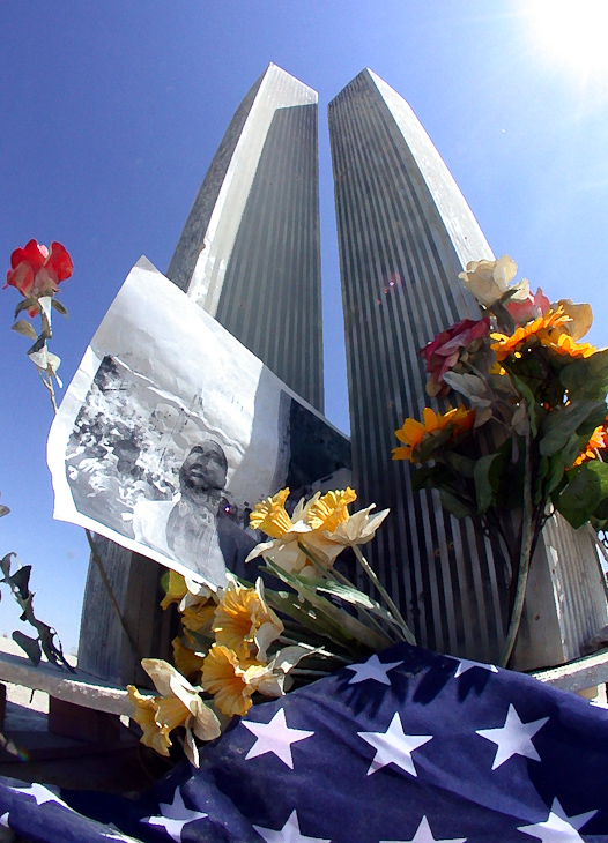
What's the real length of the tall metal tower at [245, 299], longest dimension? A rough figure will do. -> ~121 cm
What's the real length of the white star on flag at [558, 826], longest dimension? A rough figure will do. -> ~5 cm
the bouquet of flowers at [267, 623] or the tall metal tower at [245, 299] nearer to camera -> the bouquet of flowers
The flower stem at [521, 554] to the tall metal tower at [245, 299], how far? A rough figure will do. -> ~74 cm
